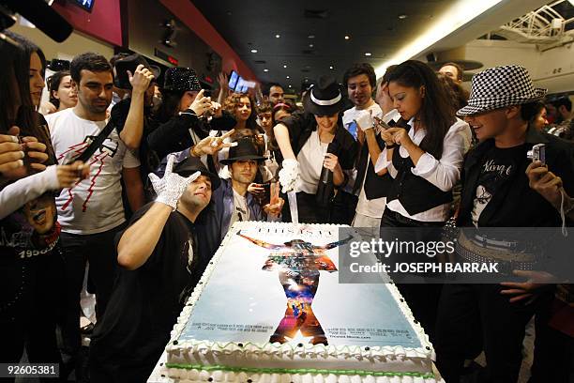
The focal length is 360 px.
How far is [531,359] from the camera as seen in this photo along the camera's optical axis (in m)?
2.15

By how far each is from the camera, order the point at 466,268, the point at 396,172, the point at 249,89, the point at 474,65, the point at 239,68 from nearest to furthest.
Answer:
the point at 466,268
the point at 396,172
the point at 249,89
the point at 474,65
the point at 239,68

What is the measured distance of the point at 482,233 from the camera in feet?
4.63

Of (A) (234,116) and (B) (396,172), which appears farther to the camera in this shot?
(A) (234,116)

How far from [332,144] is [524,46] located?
7287 millimetres

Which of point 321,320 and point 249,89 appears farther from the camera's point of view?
point 249,89

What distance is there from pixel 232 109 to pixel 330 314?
1966mm

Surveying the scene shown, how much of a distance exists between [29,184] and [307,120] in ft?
6.09

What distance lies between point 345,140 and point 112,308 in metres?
1.59

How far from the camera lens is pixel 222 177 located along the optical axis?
2111 millimetres

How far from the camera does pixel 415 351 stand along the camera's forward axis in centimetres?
91

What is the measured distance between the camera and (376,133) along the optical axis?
84.8 inches

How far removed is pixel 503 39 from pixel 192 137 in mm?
8416

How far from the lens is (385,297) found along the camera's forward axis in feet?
3.84

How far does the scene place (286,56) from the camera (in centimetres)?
926

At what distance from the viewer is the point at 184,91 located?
6.30 ft

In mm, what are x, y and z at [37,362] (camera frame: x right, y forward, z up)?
(-995, 1445, -682)

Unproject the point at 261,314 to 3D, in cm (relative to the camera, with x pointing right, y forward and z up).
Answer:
(-7, 104, -35)

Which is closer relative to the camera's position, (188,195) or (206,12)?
(188,195)

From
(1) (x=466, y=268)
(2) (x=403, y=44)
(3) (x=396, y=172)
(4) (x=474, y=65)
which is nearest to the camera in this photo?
(1) (x=466, y=268)

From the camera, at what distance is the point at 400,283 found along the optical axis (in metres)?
1.72

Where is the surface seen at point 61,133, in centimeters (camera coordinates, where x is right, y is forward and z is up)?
(-90, 145, 23)

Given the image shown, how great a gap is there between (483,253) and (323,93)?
1.31 m
